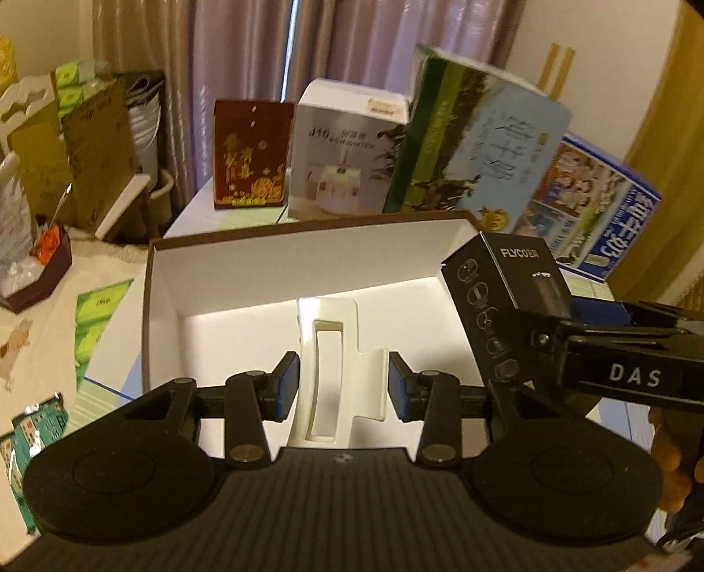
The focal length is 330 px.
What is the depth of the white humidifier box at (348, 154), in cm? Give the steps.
Physical span ≈ 13.5 cm
Opposite edges: (289, 145), (395, 162)
Span in the image = √((395 − 289)² + (162 − 145)²) = 107 px
Depth = focal length × physical span ÷ span in the image = 330 × 13.5 ÷ 107 = 41.6 cm
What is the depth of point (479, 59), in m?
0.983
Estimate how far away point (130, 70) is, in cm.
107.5
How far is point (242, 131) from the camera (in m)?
0.379
